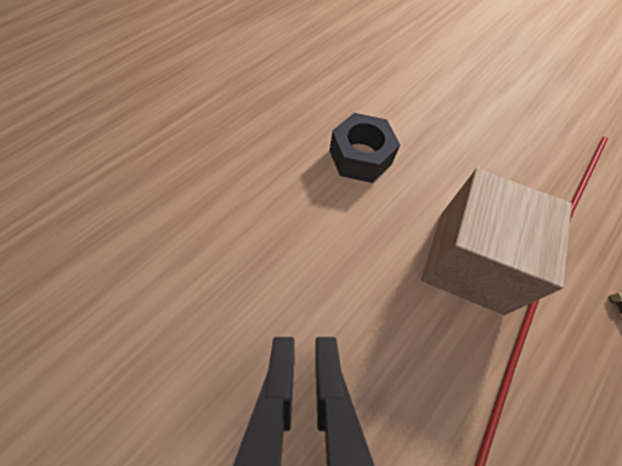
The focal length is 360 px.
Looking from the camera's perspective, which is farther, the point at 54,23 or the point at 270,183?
the point at 54,23

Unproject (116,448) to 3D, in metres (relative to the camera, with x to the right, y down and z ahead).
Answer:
(-0.089, 0.098, 0.164)

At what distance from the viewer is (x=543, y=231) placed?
0.17m

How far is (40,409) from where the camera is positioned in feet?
0.55

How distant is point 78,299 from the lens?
0.19 meters

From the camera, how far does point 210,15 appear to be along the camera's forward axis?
309 mm

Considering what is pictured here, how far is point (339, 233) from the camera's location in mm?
221

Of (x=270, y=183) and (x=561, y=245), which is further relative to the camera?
(x=270, y=183)

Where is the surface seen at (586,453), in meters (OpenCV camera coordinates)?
(0.133, 0.107, 0.174)

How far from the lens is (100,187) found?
22.5 centimetres

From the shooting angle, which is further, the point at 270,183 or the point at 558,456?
the point at 270,183

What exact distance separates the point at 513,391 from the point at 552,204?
97 millimetres

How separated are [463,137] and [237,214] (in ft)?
0.56

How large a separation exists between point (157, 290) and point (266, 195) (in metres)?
0.09

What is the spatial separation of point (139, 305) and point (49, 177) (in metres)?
0.11

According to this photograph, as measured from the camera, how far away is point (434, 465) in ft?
0.55

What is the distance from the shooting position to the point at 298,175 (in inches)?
9.39
